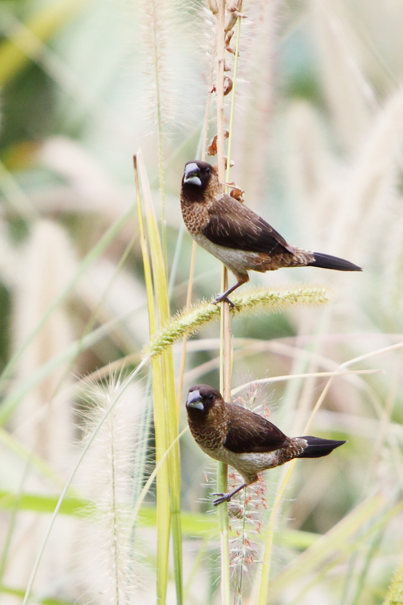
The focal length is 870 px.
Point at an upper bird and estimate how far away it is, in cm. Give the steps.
Location: (238, 230)
Edge pixels: (180, 190), (360, 270)
Size in the image = sqrt((360 - 180)^2 + (270 - 190)^2) = 197 px
Actual size ≈ 10.2 cm
Depth = focal length * actual size / size in the image = 870 * 10.2 / 197 = 45.0 cm
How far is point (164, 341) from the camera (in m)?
0.410
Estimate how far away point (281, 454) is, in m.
0.442
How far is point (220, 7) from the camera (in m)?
0.440
